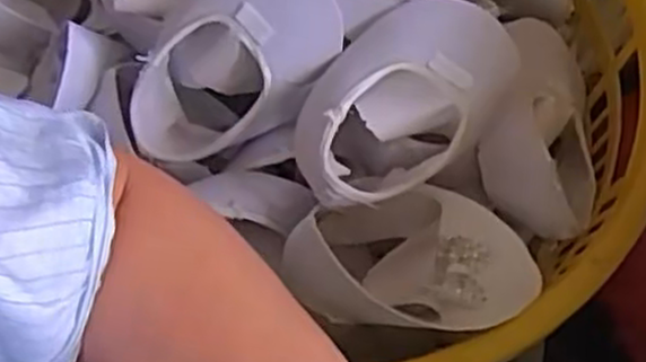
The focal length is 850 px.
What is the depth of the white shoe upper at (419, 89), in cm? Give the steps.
Endpoints: (304, 179), (501, 23)
Actual span ≈ 15.6 cm
Apparent span = √((501 - 304)² + (179 - 23)²) = 251 px
Distance from the camera = focal length · actual span / apparent span = 850 · 15.6 / 251 = 52.8 cm
